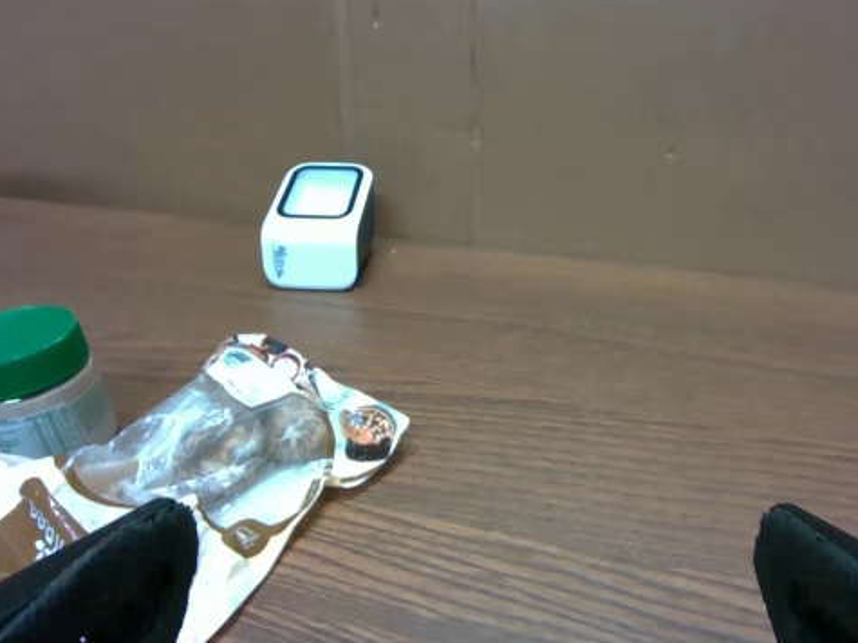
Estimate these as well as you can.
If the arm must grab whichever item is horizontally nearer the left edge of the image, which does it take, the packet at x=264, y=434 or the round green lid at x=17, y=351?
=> the round green lid
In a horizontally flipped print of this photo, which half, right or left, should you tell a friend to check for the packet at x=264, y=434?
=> right
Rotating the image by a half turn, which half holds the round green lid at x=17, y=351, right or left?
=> right
